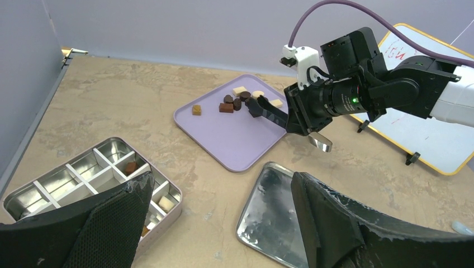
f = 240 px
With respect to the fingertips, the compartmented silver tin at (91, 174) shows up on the left side of the frame.
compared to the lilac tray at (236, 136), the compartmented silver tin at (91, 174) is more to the left in this shot.
